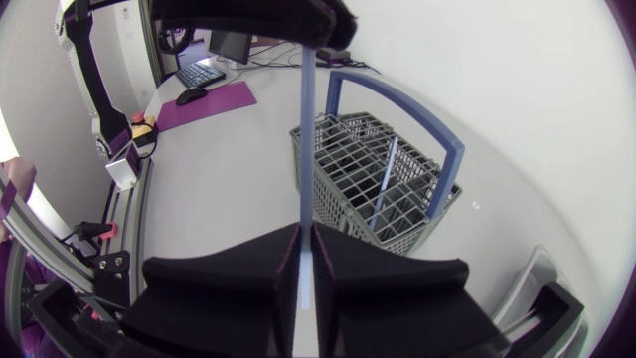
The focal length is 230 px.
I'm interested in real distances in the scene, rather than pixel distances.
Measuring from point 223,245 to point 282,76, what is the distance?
745 millimetres

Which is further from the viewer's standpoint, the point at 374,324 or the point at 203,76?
the point at 203,76

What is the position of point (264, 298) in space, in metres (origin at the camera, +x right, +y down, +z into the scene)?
(-0.009, 0.026, 0.039)

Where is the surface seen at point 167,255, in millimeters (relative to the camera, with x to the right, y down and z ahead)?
(-234, 145, 301)

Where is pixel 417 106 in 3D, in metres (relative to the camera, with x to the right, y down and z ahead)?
(0.104, -0.058, 0.193)

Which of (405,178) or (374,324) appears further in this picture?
(405,178)

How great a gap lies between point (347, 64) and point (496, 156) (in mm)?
760

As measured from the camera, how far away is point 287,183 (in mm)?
422

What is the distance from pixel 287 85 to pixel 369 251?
31.94 inches

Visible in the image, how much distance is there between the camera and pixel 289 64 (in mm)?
1008

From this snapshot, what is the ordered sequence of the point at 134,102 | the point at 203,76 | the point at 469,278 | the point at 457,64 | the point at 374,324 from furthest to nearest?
the point at 134,102 → the point at 203,76 → the point at 457,64 → the point at 469,278 → the point at 374,324

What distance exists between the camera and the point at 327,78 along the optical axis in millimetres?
846

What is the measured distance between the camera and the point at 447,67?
1.927 feet

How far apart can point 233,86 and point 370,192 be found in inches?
29.62

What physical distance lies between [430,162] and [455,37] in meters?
0.54

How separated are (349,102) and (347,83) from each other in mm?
182

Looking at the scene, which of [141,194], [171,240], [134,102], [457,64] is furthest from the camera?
[134,102]

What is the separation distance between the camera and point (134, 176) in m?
0.36

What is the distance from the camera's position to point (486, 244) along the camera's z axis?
0.975ft

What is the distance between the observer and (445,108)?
65.8 cm

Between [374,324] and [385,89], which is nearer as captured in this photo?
[374,324]

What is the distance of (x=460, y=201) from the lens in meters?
0.37

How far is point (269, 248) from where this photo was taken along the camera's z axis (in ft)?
0.20
